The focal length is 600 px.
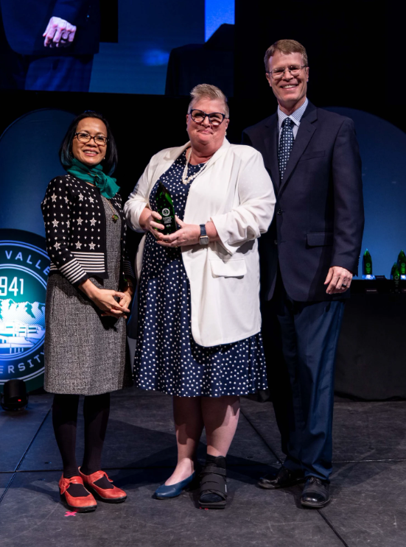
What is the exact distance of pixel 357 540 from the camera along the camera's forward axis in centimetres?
200

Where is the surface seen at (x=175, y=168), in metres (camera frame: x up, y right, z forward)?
(0.42, -0.11, 2.40)

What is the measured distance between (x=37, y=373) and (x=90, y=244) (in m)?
2.24

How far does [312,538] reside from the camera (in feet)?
6.62

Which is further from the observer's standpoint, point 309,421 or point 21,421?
point 21,421

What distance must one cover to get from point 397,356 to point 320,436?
1.96m

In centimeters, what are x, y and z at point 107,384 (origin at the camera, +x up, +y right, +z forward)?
(-43, -37, 233)

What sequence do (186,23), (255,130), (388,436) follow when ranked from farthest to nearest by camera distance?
(186,23)
(388,436)
(255,130)

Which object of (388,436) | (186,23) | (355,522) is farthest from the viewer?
(186,23)

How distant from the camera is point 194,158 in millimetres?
2389

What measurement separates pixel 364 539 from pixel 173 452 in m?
1.20

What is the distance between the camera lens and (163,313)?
232cm

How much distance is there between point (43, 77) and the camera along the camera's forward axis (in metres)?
4.40

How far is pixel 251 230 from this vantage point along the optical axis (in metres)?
2.25

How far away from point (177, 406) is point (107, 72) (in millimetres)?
2956

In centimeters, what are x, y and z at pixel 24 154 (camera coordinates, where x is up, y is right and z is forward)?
(89, -132, 446)

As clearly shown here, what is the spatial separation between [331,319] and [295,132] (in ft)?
2.52

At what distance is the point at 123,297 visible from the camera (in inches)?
92.4

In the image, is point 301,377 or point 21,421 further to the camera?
point 21,421

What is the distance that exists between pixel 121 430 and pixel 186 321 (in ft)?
4.57

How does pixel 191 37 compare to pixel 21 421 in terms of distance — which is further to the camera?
pixel 191 37

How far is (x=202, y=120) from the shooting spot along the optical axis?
7.51 ft

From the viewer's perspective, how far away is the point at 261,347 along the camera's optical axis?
240cm
